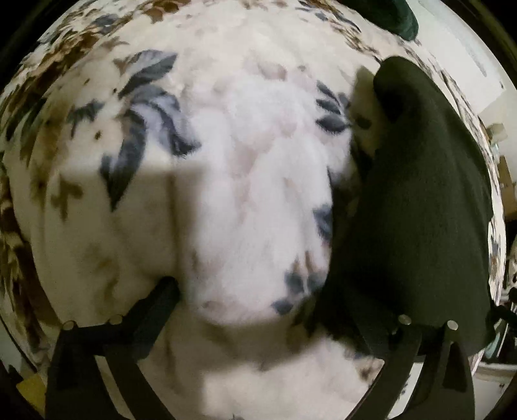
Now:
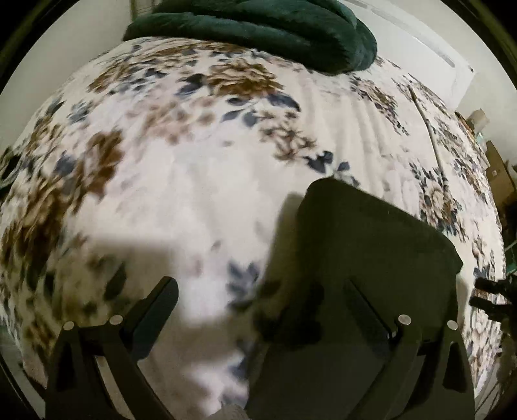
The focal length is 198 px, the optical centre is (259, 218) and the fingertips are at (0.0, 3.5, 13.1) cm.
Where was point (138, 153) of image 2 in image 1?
[208, 3]
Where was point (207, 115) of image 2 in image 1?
[280, 2]
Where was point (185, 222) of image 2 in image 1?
[264, 43]
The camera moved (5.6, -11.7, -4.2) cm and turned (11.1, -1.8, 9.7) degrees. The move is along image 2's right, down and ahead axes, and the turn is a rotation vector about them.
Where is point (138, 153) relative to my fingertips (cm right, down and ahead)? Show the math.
Match in image 1: (208, 3)
Lens distortion: too large to triangulate
Depth ≈ 19.6 cm
Right of the camera ≈ -14.5 cm
Down from the camera ≈ -7.8 cm
Offset = (right, down, depth) − fingertips = (-14.5, -7.8, 19.6) − (0.0, 3.5, 13.1) = (-14.5, -11.3, 6.5) cm
Between the fingers? no
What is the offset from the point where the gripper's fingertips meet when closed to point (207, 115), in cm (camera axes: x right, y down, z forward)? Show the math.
Match in image 1: (280, 2)
Lens distortion: noticeable, but triangulation still works here
With the camera's turn undone = (280, 2) rotated by (-11.1, 1.8, -9.7) degrees = (254, 71)
Shift in x = 254 − 207 = 47 px
Pixels from centre = 254 − 259 = -5 px
Depth = (focal length × move right − pixels from centre × move ahead) ÷ shift = (198 × 5.6 − (-5) × (-4.2)) ÷ 47 = (1108.8 − 21) ÷ 47 = 1087.8 ÷ 47 = 23.1 cm
Right of the camera ≈ -7.0 cm
Down from the camera ≈ -13.7 cm
Offset = (right, down, depth) − fingertips = (-7.0, -13.7, 23.1) − (0.0, 3.5, 13.1) = (-7.0, -17.2, 10.0) cm
Between the fingers? no
